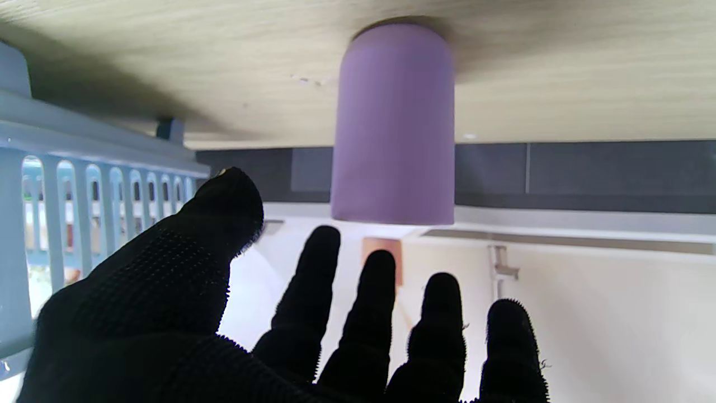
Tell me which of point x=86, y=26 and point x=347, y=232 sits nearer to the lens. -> point x=86, y=26
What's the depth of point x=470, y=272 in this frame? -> 16.9 inches
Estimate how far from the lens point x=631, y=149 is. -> 15.0 inches
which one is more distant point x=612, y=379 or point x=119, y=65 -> point x=612, y=379
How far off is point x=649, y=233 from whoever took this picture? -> 15.0 inches
